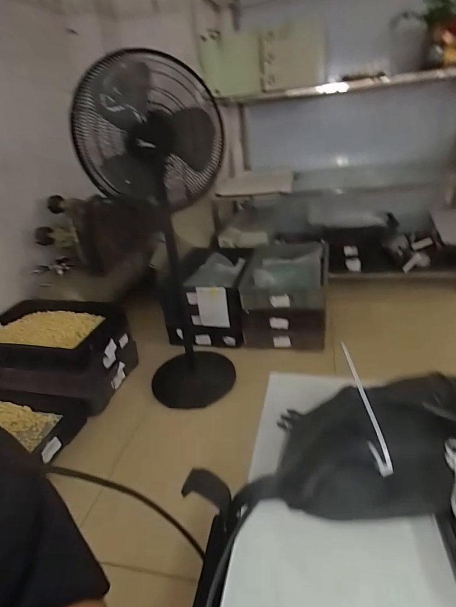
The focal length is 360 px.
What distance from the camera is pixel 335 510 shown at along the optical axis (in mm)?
306

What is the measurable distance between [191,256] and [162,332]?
53.9 cm

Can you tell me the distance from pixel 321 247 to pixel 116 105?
1.422 metres

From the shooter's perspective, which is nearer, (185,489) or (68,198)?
(185,489)

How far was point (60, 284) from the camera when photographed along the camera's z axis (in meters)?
1.870

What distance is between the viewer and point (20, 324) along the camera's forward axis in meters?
1.652

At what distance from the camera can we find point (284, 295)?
1665 mm

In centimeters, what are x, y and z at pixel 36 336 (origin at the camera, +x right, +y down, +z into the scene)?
(-81.6, 14.1, 152.9)

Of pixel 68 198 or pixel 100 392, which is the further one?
pixel 68 198

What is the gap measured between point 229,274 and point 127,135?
118.2cm

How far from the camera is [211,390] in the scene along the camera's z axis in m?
1.520

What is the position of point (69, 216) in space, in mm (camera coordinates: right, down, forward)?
(-845, -464, 1910)

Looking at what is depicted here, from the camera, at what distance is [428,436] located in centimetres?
32.9

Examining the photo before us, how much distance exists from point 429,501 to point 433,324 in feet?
6.698

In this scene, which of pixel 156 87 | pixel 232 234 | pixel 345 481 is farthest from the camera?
pixel 232 234

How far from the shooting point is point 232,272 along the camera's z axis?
211.5cm

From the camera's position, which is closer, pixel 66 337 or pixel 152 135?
pixel 152 135

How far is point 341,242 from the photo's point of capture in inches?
86.74

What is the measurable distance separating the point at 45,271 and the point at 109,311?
43.6 cm

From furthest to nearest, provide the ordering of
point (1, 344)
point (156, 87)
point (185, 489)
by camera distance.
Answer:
point (1, 344) > point (156, 87) > point (185, 489)

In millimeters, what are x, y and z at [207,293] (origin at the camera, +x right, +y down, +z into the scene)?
(-100, -49, 1747)

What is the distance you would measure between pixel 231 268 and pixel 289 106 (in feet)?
4.437

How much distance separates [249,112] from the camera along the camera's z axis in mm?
2627
